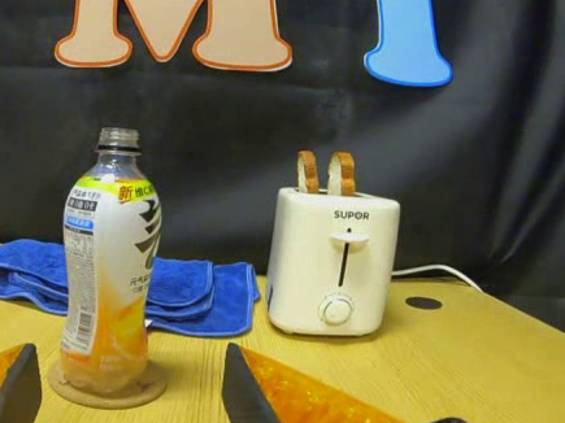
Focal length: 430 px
Estimate how far from the lens the surface at column 486, row 219 is. In mm, please.
687 mm
Less than 300 mm between the lens and the surface at column 408, row 1?
no
How far is the surface at column 292, row 60 to the surface at column 85, row 136 in mm?
356 mm
Where along the depth axis is the surface at column 161, row 402, counting from the camera in mm?
279 mm
Determine whether the surface at column 263, row 105 is located at a distance greater than 1400 mm from the camera.
no
